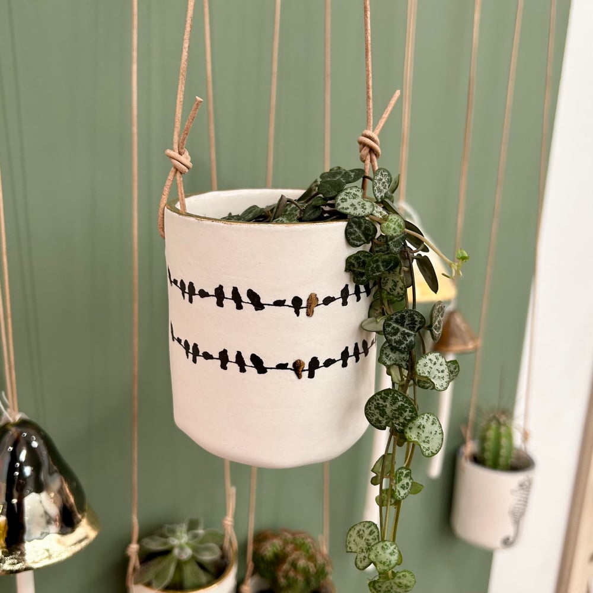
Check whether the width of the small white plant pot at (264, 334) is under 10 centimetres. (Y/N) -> Y
